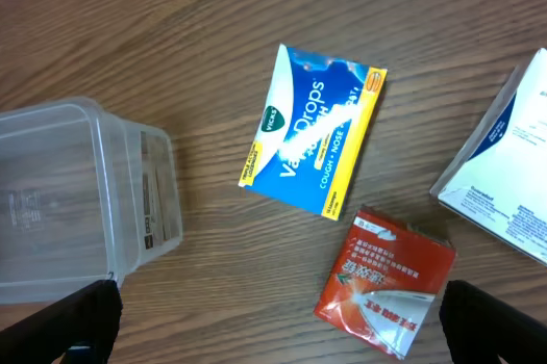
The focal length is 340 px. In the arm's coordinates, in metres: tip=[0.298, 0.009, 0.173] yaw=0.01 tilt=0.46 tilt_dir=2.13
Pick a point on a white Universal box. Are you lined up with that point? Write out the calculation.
White Universal box: pixel (525, 181)
Where the gripper would land: (331, 215)
Error right in the image ≈ 0.118 m
Error up in the image ≈ 0.028 m
Image right, in the arm's axes = (cos(yaw), sin(yaw)) = (cos(0.01), sin(0.01)) = (1.000, 0.010)
Image up, in the arm's axes = (-sin(yaw), cos(yaw)) = (-0.010, 1.000)
Move = error right × image right + error up × image up = 0.118 × (1.000, 0.010) + 0.028 × (-0.010, 1.000) = (0.118, 0.029) m
Target = tip + move = (0.298, 0.009) + (0.118, 0.029) = (0.416, 0.038) m
Distance to move = √(0.118² + 0.029²) = 0.122 m
Lined up (within 0.02 m)? 0.122 ≥ 0.02, so no
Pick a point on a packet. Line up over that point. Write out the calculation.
Packet: pixel (391, 268)
Where the gripper would land: (331, 215)
Error right in the image ≈ 0.043 m
Error up in the image ≈ -0.034 m
Image right, in the arm's axes = (cos(yaw), sin(yaw)) = (cos(0.01), sin(0.01)) = (1.000, 0.010)
Image up, in the arm's axes = (-sin(yaw), cos(yaw)) = (-0.010, 1.000)
Move = error right × image right + error up × image up = 0.043 × (1.000, 0.010) + (-0.034) × (-0.010, 1.000) = (0.043, -0.034) m
Target = tip + move = (0.298, 0.009) + (0.043, -0.034) = (0.341, -0.025) m
Distance to move = √(0.043² + (-0.034)²) = 0.055 m
Already lined up (within 0.02 m)? 0.055 ≥ 0.02, so no
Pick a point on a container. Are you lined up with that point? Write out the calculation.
Container: pixel (67, 166)
Where the gripper would land: (331, 215)
Error right in the image ≈ -0.275 m
Error up in the image ≈ 0.032 m
Image right, in the arm's axes = (cos(yaw), sin(yaw)) = (cos(0.01), sin(0.01)) = (1.000, 0.010)
Image up, in the arm's axes = (-sin(yaw), cos(yaw)) = (-0.010, 1.000)
Move = error right × image right + error up × image up = -0.275 × (1.000, 0.010) + 0.032 × (-0.010, 1.000) = (-0.275, 0.029) m
Target = tip + move = (0.298, 0.009) + (-0.275, 0.029) = (0.023, 0.038) m
Distance to move = √((-0.275)² + 0.029²) = 0.277 m
Lined up (within 0.02 m)? 0.277 ≥ 0.02, so no
